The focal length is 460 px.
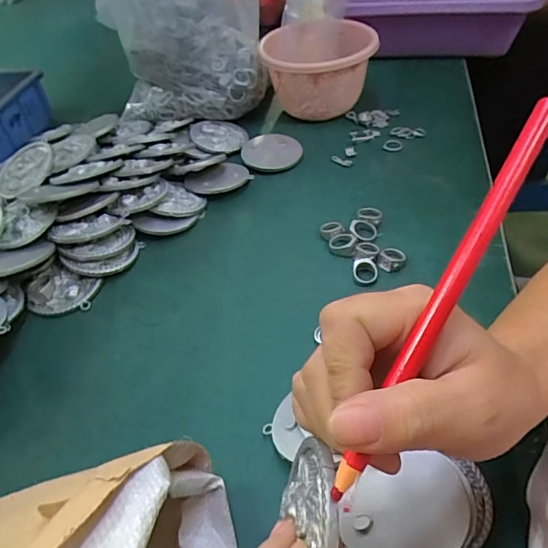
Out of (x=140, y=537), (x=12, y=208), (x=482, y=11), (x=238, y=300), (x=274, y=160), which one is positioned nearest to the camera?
(x=140, y=537)

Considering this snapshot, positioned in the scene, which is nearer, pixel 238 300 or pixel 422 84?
pixel 238 300

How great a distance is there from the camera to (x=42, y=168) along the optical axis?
1.589ft

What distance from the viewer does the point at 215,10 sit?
59.0 centimetres

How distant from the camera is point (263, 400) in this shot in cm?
34.8

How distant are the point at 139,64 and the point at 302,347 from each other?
1.420 feet

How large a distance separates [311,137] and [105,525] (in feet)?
1.641

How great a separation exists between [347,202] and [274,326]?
17.7 cm

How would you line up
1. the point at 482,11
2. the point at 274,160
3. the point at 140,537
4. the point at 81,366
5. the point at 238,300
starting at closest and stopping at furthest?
the point at 140,537, the point at 81,366, the point at 238,300, the point at 274,160, the point at 482,11

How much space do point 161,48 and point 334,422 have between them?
534mm

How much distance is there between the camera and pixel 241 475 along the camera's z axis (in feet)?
1.016

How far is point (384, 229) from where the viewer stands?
1.507 ft

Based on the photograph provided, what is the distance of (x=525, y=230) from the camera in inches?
52.15

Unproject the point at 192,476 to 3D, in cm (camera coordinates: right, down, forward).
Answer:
(-4.8, 11.8, 27.1)

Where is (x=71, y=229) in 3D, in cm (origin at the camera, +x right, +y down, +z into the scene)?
(-19.7, -4.3, 45.0)

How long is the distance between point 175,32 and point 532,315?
50.5 centimetres

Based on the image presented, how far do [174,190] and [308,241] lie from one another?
0.168m

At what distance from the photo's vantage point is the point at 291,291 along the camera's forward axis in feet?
1.404

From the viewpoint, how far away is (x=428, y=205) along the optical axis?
19.35 inches

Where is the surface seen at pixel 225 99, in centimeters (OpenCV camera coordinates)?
(-6.1, -22.2, 58.9)

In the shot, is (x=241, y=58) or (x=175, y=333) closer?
(x=175, y=333)

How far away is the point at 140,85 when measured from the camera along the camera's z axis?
64.3cm
